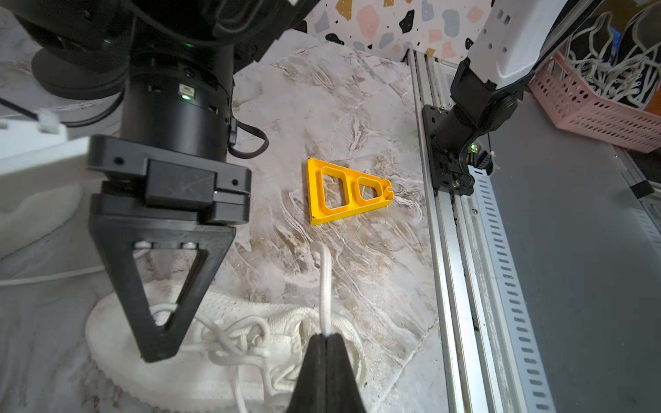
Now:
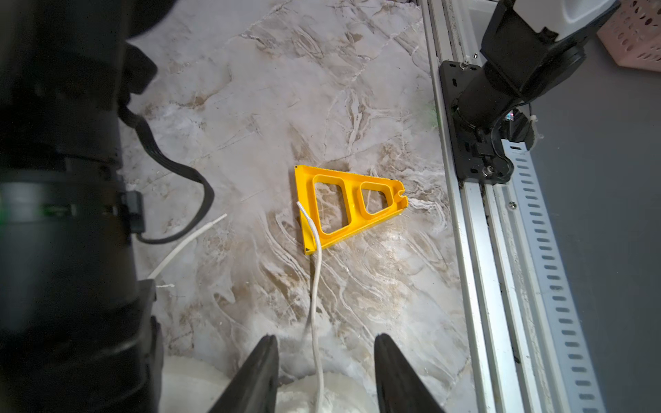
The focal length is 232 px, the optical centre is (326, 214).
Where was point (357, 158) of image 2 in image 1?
[356, 161]
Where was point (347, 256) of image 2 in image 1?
[344, 230]
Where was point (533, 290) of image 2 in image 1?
[489, 275]
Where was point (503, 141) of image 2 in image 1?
[469, 166]
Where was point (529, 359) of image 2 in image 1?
[485, 326]
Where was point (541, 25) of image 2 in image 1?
[486, 78]
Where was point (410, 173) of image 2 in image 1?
[396, 178]
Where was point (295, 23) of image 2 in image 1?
[313, 63]
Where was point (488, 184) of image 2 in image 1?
[456, 194]
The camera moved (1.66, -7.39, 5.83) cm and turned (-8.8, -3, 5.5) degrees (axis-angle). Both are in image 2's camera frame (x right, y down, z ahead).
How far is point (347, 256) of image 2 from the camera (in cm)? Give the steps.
Match in image 1: (344, 230)
Lens distortion: small
Corrected for the turn = (344, 230) rotated by (8.8, 3, -5.5) degrees = (356, 192)
Parallax in y = 192 - 256 = -64 px
Pixels from centre = 192 - 214 = -22 px
Depth = (focal length * move down - pixels from centre * move ahead) / parallax = (232 * (-7.39) - (-22) * 5.83) / (-64) = (-1714.48 - (-128.26)) / (-64) = -1586.22 / (-64) = 24.8 cm
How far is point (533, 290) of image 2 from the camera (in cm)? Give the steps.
Match in image 1: (489, 275)
Lens distortion: small
Corrected for the turn = (489, 275) rotated by (8.8, 3, -5.5) degrees = (507, 223)
Parallax in y = 223 - 290 = -67 px
Pixels from centre = 223 - 214 = 9 px
Depth = (focal length * move down - pixels from centre * move ahead) / parallax = (232 * (-7.39) - 9 * 5.83) / (-67) = (-1714.48 - 52.47) / (-67) = -1766.95 / (-67) = 26.4 cm
